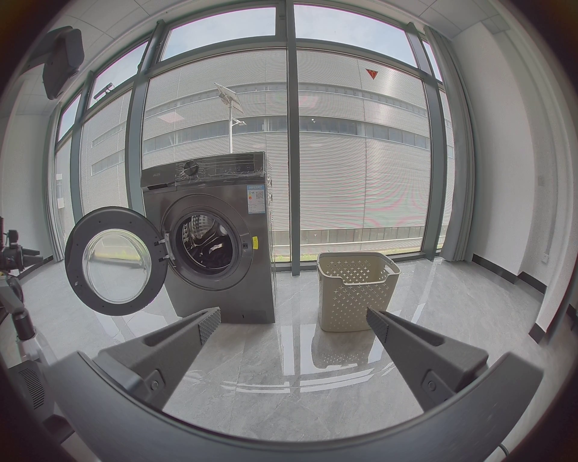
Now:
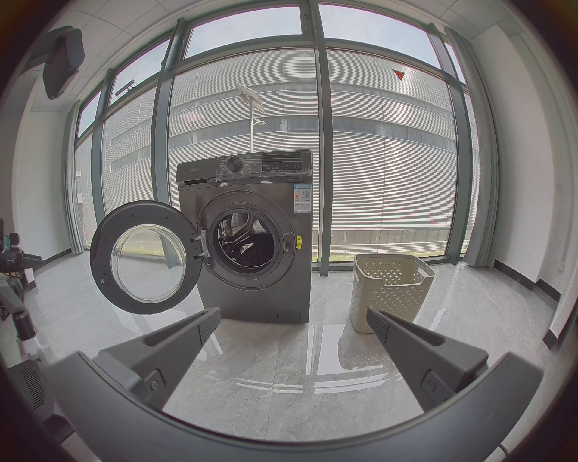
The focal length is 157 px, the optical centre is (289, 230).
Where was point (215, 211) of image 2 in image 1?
[176, 214]
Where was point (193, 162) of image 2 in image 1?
[158, 167]
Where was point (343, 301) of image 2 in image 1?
[313, 300]
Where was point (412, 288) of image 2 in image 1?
[376, 287]
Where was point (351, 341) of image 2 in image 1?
[319, 340]
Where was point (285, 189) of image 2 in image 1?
[239, 191]
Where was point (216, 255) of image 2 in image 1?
[180, 258]
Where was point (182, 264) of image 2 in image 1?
[147, 267]
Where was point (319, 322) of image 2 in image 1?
[286, 322]
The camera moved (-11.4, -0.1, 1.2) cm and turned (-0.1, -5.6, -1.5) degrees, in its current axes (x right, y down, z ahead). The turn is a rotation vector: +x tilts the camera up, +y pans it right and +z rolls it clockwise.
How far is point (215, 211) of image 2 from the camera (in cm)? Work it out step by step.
Same point in image 1: (176, 214)
Lens distortion: too large to triangulate
Depth by eye ≈ 61.4 cm
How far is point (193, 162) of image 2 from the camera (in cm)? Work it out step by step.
Same point in image 1: (158, 167)
Lens distortion: too large to triangulate
Depth by eye ≈ 56.1 cm
